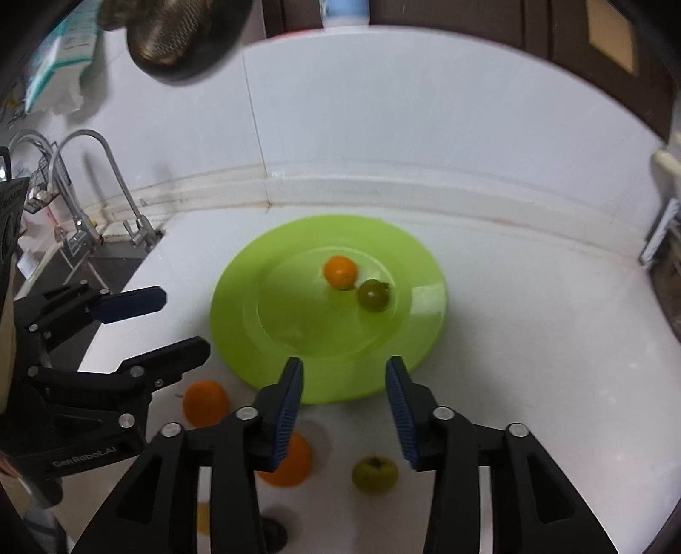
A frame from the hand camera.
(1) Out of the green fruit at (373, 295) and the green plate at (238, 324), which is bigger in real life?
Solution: the green plate
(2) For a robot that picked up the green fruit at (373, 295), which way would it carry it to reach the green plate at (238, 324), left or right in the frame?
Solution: left
